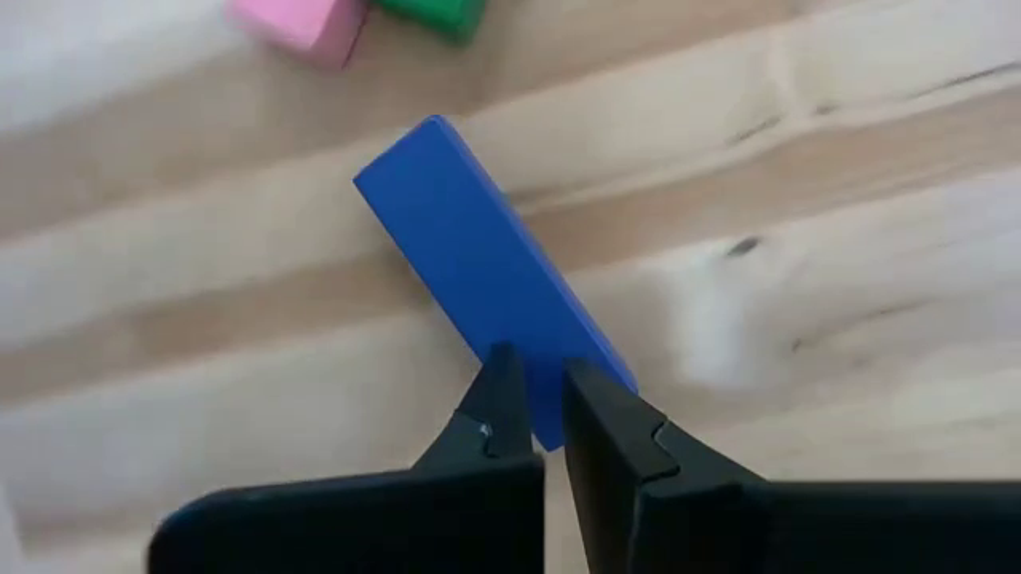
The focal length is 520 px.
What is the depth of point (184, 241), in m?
0.128
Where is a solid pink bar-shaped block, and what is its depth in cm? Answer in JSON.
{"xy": [313, 26], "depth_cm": 11.0}
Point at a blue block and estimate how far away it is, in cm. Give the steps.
Location: (444, 212)
Edge pixels: (447, 315), (539, 249)
Span in the image = sqrt((539 - 447)^2 + (315 - 249)^2) = 113 px
True span: about 2.3 cm
Distance = focal length * true span / span in the image = 520 * 2.3 / 113 = 10.6 cm
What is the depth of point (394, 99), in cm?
12.1
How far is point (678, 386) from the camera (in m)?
0.120
